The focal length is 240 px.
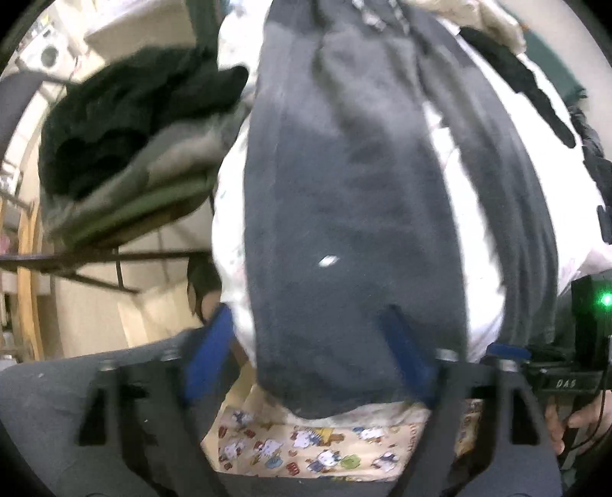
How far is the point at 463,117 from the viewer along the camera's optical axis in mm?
292

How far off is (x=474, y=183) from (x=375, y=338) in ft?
0.850

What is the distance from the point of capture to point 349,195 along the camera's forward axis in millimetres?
239

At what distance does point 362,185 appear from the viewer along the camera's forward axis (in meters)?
0.244

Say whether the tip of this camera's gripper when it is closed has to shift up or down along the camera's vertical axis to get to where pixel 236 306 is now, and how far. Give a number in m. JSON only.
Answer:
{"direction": "down", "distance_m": 0.027}

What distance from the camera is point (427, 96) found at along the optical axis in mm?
303

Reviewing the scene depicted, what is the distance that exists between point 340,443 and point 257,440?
0.112 meters

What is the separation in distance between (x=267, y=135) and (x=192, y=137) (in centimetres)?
8.9

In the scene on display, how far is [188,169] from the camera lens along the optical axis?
0.804ft

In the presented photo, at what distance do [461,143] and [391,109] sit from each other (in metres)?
0.124

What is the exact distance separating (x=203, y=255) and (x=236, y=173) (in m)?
0.296

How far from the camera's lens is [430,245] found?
0.784 ft

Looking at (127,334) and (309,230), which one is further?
(127,334)

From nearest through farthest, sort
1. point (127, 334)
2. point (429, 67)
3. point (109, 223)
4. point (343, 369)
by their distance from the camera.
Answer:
point (343, 369), point (109, 223), point (429, 67), point (127, 334)

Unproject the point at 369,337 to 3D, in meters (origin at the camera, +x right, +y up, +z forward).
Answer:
(0.059, -0.087, 0.208)

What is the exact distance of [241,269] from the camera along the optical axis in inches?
8.89

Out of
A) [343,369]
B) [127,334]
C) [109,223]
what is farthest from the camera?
[127,334]

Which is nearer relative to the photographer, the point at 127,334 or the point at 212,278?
the point at 212,278

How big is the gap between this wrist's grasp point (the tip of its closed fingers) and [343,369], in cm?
10.8

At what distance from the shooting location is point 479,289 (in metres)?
0.236

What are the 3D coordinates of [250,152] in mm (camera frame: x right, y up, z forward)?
(-59, 97, 226)

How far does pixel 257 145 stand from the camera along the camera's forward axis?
0.749 ft

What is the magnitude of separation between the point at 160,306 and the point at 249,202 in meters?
0.524

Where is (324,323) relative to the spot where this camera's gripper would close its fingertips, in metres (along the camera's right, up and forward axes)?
(0.016, -0.037, 0.078)

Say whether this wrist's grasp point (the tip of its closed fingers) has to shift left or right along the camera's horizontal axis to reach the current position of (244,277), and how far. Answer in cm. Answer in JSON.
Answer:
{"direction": "left", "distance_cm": 6.1}

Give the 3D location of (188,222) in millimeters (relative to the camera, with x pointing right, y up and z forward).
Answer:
(-358, 72, 649)

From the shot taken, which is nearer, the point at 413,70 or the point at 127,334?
the point at 413,70
